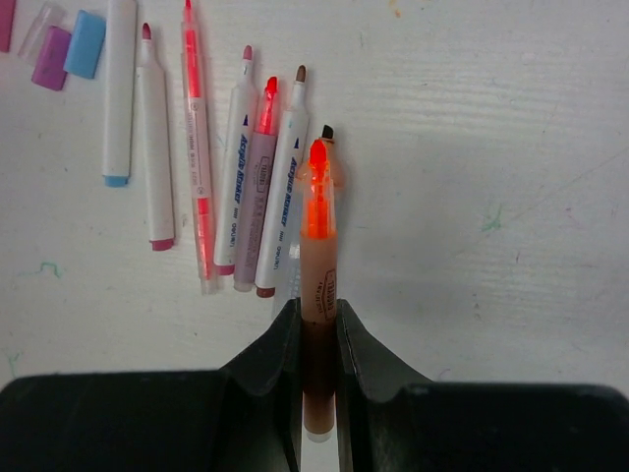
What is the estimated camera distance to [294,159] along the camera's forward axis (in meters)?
0.179

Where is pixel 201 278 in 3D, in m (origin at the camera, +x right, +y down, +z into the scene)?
(-0.066, 0.020, 0.213)

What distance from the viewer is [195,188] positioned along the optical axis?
0.636ft

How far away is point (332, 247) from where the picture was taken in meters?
0.105

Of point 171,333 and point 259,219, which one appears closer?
point 259,219

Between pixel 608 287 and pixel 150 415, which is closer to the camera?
pixel 150 415

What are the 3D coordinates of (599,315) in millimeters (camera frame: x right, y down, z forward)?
(122, 32, 169)

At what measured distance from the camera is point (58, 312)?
250mm

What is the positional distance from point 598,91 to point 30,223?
306 millimetres

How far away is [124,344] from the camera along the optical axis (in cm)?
24.2

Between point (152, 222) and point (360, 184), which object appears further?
point (152, 222)

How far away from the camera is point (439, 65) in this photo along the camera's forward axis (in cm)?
16.1

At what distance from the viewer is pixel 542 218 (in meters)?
0.165

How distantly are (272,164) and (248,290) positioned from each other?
6.7cm

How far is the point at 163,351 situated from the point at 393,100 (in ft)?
0.636

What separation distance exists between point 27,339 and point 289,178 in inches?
8.96

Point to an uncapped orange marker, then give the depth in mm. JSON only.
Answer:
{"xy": [317, 246], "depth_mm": 103}

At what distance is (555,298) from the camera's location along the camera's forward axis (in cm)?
17.2
